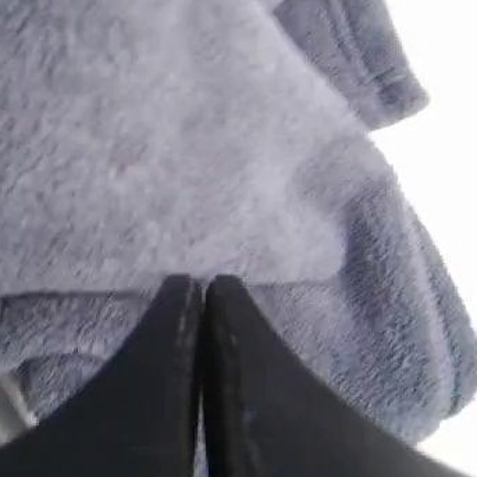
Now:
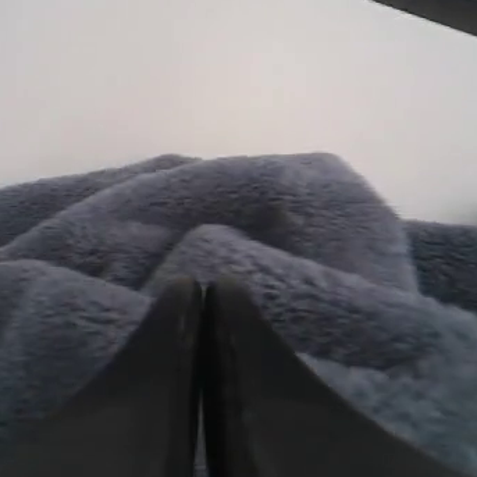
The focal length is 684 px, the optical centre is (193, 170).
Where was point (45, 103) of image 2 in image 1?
out of view
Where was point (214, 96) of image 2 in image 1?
out of view
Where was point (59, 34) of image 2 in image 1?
out of view
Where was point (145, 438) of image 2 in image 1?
on the gripper
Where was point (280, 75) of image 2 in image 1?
out of view
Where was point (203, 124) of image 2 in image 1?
out of view
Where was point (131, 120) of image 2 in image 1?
out of view
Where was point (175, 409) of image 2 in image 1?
on the gripper
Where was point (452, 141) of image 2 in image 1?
out of view
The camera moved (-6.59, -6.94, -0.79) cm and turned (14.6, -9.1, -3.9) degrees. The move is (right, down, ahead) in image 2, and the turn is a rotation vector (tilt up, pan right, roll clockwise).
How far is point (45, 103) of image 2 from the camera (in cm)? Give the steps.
In image 1: out of view, so can't triangulate
Depth by eye ≈ 33.9 cm
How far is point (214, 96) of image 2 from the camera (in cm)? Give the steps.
In image 1: out of view, so can't triangulate
Depth by eye ≈ 33.1 cm
